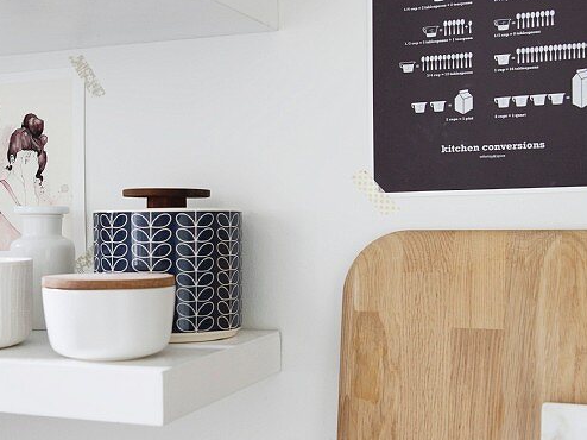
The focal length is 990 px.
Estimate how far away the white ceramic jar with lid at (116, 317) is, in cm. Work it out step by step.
Edge pixels: (44, 318), (174, 316)
Physical span ~ 11.9 cm
Span in pixels = sqrt((174 - 44)**2 + (318 - 316)**2) = 130 px
Distance from the camera = focal length * physical span / span in pixels = 990 * 11.9 / 130 = 90.6 cm
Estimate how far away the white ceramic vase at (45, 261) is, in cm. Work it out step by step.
Edge pixels: (22, 206), (42, 329)
Physical span ~ 14.5 cm
Span in pixels = sqrt((42 - 22)**2 + (329 - 206)**2) = 125 px
Distance from the camera = focal length * physical span / span in pixels = 990 * 14.5 / 125 = 114.8 cm
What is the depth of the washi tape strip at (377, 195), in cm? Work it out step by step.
Edge pixels: (355, 172), (393, 214)
Physical span ~ 6.1 cm
Span in pixels = sqrt((393 - 355)**2 + (214 - 172)**2) = 57 px
Distance from the camera = focal length * physical span / span in pixels = 990 * 6.1 / 57 = 105.9 cm
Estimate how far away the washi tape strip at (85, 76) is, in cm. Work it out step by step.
Edge pixels: (75, 55), (99, 97)
Physical span ~ 6.0 cm
Span in pixels = sqrt((99 - 75)**2 + (97 - 55)**2) = 48 px
Distance from the camera = focal length * physical span / span in pixels = 990 * 6.0 / 48 = 123.8 cm
